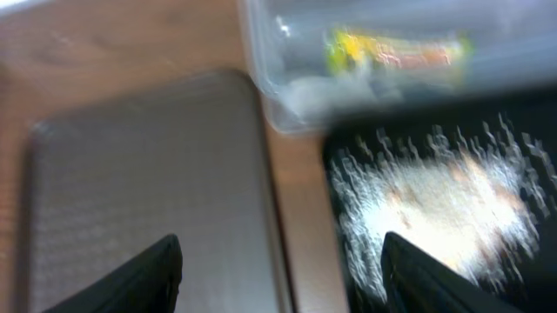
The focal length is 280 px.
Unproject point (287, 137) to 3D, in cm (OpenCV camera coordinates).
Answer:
(1.2, -1.8, 29.9)

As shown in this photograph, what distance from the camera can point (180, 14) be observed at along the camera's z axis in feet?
1.197

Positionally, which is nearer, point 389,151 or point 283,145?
point 389,151

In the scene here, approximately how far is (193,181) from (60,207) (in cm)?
16.8

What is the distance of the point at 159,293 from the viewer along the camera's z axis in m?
0.081

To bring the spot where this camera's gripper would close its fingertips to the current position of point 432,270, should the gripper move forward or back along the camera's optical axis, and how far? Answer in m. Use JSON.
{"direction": "back", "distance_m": 0.027}

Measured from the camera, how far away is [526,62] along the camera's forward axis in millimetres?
265

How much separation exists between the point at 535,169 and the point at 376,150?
136 mm

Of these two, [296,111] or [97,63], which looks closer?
[296,111]

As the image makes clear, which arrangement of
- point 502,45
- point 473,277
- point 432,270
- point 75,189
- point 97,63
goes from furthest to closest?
point 97,63, point 75,189, point 502,45, point 473,277, point 432,270

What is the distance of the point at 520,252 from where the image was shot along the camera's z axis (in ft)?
0.777

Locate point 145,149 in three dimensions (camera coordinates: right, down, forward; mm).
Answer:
(-151, -7, 326)

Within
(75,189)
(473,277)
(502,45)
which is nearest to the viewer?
(473,277)

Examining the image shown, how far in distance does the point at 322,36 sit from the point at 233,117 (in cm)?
13.1

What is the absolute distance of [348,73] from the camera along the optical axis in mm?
269

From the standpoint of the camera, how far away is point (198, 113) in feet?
1.061

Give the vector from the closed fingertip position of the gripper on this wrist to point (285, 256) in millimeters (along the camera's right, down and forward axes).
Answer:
(9, 63, 179)

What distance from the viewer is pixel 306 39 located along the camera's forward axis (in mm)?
309

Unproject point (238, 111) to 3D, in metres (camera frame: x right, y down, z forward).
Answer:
(-0.041, -0.048, 0.315)

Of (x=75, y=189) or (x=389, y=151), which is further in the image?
(x=75, y=189)

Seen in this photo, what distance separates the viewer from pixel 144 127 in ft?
1.089

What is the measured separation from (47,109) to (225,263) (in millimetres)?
313

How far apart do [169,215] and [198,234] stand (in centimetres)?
4.0

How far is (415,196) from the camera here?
260mm

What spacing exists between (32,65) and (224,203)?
1.145 feet

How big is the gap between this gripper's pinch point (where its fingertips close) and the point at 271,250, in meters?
0.190

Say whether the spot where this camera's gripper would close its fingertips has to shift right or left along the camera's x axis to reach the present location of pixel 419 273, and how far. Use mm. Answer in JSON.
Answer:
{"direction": "right", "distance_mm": 36}
